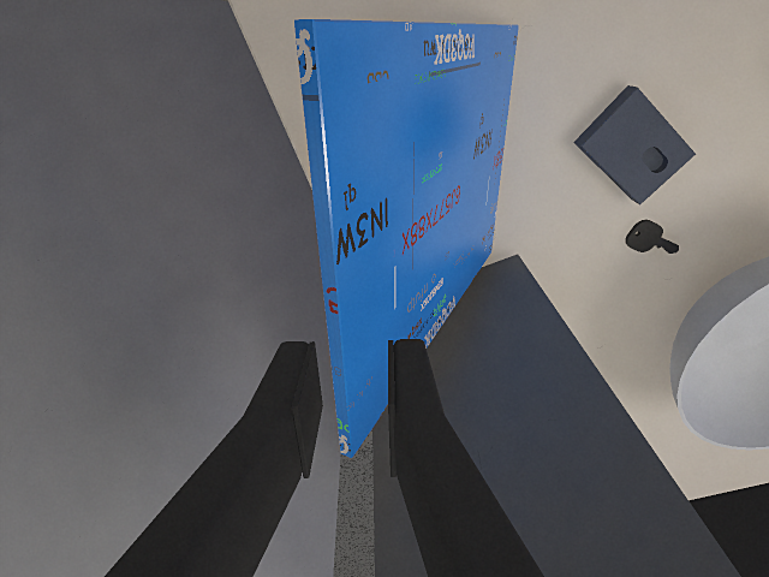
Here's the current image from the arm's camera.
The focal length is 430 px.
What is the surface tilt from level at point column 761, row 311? ~0°
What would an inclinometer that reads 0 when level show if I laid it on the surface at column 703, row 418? ~66°
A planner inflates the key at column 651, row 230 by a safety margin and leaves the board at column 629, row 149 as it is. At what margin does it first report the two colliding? ~21 mm
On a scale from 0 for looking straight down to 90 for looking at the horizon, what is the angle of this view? ~31°
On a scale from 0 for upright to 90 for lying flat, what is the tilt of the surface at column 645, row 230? ~88°
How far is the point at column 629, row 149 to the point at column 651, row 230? ~76 mm
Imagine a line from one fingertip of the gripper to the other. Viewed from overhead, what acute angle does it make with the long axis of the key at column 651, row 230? ~25°
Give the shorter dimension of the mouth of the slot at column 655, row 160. ~12 mm
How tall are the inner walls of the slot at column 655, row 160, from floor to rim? ~6 mm
